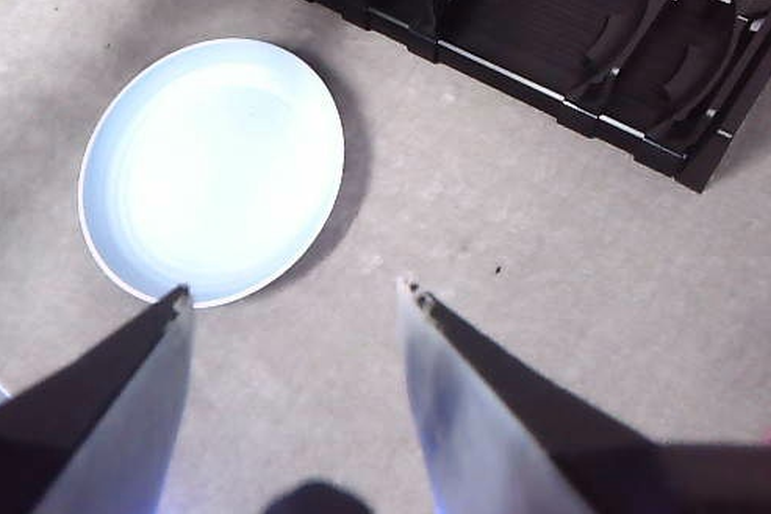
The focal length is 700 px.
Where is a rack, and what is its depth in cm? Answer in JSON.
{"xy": [651, 63], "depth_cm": 44.2}
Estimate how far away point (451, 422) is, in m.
0.103
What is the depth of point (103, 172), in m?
0.520
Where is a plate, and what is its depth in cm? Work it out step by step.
Location: (213, 160)
Endpoints: (109, 276), (313, 71)
Size in pixels = √((313 - 109)² + (276 - 71)²) = 289 px
True size ≈ 19.9 cm
Depth = focal length · true size / size in pixels = 700 · 19.9 / 289 = 48.2 cm
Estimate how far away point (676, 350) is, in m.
0.387
